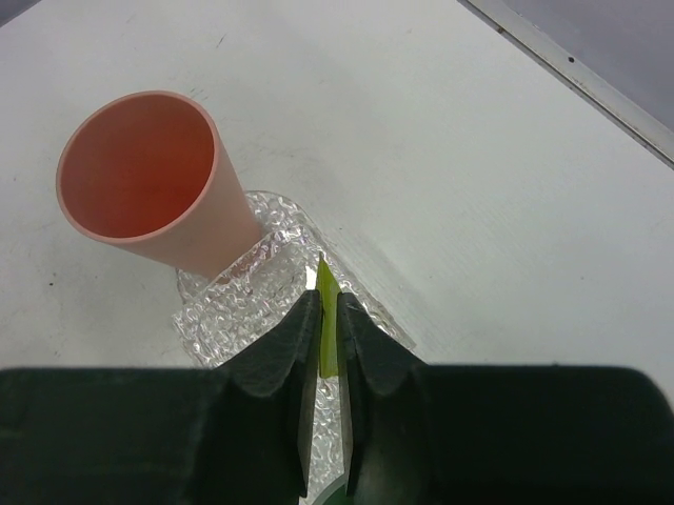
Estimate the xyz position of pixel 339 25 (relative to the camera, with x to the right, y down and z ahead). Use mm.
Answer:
(5, -212, 386)

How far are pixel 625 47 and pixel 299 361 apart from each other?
1.276 ft

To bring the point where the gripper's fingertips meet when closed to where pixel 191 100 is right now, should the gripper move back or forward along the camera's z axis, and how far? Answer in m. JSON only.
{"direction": "forward", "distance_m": 0.067}

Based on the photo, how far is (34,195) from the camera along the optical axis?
37.1 cm

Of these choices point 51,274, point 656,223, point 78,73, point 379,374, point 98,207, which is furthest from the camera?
point 78,73

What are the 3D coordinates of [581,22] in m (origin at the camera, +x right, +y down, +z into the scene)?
(0.208, -0.193, 0.345)

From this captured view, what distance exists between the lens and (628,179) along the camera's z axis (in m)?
0.31

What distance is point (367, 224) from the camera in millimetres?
325

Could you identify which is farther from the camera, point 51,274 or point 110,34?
point 110,34

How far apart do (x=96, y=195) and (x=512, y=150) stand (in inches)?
11.69

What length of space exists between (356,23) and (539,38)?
6.63 inches

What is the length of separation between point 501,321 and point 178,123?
24.8cm

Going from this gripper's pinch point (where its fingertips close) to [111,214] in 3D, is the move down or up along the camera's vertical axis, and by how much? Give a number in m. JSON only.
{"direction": "up", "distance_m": 0.040}

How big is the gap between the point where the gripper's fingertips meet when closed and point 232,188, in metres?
0.11

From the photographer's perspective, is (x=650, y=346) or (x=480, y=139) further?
(x=480, y=139)

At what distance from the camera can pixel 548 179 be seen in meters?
0.32

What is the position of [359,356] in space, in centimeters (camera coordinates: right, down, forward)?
(0.5, 2.2, 8.8)

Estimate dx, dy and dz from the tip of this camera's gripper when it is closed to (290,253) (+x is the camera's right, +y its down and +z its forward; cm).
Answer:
(-3.2, -1.7, 17.5)

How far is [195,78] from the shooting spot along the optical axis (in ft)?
1.27

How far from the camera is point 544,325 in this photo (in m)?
0.29

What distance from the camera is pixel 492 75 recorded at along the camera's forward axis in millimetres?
352

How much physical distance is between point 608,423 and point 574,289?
0.990ft

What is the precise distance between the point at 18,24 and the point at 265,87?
299 mm

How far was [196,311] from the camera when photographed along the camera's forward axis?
319mm

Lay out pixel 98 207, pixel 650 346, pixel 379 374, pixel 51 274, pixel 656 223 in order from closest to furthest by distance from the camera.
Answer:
pixel 379 374 < pixel 98 207 < pixel 650 346 < pixel 656 223 < pixel 51 274

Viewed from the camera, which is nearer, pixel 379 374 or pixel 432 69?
pixel 379 374

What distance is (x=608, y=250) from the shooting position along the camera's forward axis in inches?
11.71
